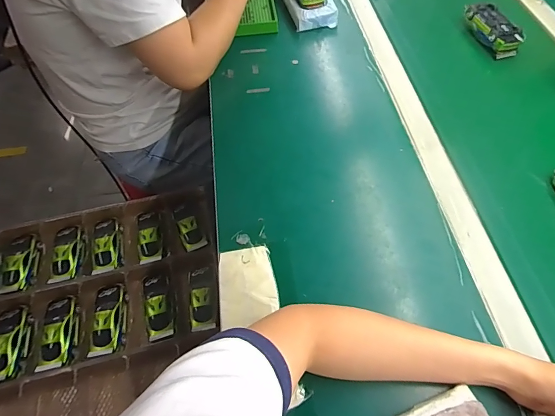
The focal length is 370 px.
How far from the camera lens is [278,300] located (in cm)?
43.2

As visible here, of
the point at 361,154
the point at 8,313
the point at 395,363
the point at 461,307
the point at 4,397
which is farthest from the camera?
the point at 8,313

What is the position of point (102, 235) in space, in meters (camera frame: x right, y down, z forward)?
(-0.359, 0.056, 0.771)

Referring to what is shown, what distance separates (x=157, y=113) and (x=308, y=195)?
16.78 inches

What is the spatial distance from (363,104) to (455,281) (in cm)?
31.8

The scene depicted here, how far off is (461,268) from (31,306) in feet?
2.376

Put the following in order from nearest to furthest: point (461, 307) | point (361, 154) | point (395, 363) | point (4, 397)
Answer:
point (395, 363) < point (461, 307) < point (361, 154) < point (4, 397)

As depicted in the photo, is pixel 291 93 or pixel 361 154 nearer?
pixel 361 154

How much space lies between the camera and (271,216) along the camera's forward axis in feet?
1.624

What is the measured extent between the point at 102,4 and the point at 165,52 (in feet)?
0.326

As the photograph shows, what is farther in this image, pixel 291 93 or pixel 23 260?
pixel 23 260

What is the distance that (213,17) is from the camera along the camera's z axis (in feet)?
1.988

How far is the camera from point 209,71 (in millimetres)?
634

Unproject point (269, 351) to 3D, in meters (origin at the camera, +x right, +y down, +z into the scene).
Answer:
(-0.005, 0.109, 0.281)

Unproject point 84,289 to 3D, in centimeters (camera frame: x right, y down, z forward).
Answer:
(-35.4, 15.1, 69.1)

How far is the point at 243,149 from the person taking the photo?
22.21 inches

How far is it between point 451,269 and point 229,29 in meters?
0.519

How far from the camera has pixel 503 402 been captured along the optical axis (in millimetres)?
362

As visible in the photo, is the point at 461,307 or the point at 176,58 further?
the point at 176,58

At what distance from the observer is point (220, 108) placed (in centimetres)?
61.2

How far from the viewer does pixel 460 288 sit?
427mm

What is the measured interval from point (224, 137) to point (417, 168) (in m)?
0.293

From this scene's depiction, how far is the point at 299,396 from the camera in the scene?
14.71 inches
